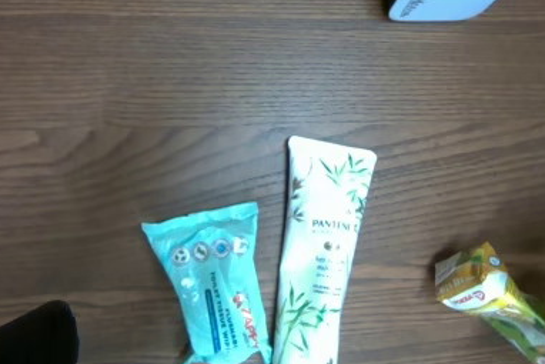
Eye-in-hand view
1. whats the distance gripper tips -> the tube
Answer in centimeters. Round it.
roughly 28 cm
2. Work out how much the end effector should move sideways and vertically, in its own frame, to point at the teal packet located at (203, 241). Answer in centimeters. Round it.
8 cm left, then 13 cm down
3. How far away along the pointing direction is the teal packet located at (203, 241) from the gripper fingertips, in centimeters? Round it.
roughly 21 cm
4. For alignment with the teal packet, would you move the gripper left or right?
left
